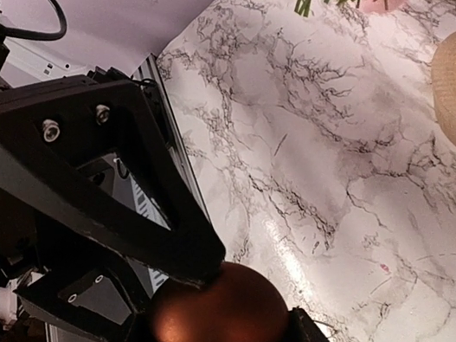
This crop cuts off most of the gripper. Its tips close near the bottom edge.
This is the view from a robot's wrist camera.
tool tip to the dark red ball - 2.4cm.
